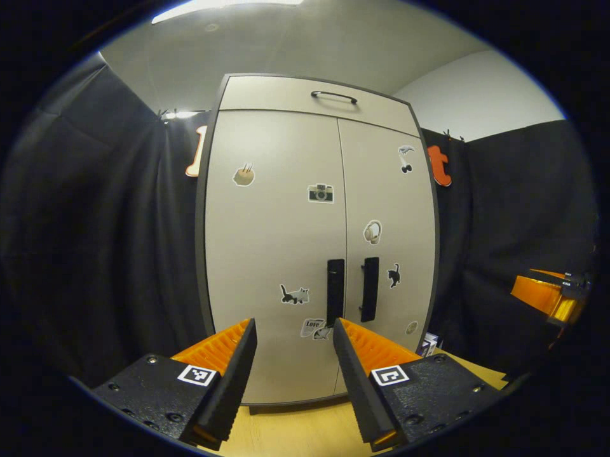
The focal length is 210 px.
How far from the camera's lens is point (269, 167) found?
33.1 centimetres

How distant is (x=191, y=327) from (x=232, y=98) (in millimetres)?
885

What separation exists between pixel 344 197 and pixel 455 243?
1060 millimetres

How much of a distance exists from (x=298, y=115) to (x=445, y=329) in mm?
1611

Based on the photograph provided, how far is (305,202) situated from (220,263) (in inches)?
7.34

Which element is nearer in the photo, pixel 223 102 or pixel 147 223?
pixel 223 102

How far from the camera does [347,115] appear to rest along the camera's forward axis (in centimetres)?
37.0

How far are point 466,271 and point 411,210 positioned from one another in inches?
39.41

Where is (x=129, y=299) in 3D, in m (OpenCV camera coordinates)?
(-0.613, 0.283, 0.469)

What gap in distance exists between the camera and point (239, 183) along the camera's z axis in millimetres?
318

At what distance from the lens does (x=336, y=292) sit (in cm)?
34.5

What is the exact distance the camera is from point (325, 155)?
35.7 centimetres

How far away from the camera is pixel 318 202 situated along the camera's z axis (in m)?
0.352

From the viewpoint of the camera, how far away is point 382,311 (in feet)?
1.293

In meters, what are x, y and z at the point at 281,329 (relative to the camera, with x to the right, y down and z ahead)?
(-0.043, 0.214, 0.333)

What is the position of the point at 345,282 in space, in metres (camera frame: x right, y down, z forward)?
(0.077, 0.116, 0.365)

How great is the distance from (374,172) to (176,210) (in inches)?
27.65

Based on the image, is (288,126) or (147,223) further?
(147,223)

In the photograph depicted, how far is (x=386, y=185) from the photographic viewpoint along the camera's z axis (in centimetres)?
39.2

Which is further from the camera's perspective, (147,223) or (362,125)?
(147,223)

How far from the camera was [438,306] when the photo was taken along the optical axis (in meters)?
0.963
